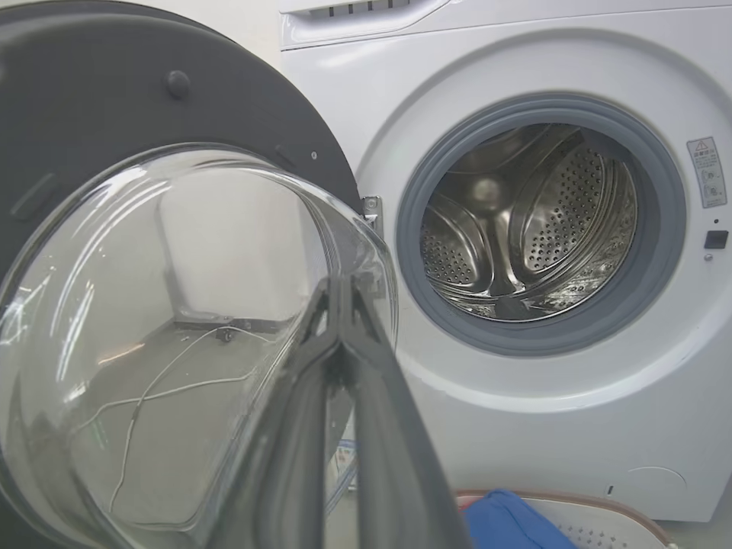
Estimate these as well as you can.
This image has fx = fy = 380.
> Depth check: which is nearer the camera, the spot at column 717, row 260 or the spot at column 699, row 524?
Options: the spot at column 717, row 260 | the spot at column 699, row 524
the spot at column 717, row 260
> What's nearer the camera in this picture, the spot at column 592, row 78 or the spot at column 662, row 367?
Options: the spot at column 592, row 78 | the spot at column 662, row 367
the spot at column 592, row 78
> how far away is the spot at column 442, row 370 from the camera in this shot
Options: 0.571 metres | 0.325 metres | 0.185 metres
0.571 metres
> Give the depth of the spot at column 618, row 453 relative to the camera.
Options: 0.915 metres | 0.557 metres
0.557 metres
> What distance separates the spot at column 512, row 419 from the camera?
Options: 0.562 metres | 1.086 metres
0.562 metres
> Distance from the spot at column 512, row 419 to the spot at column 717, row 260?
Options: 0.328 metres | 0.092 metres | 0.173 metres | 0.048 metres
0.328 metres
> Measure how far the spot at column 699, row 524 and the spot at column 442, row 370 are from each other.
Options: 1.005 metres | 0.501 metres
0.501 metres
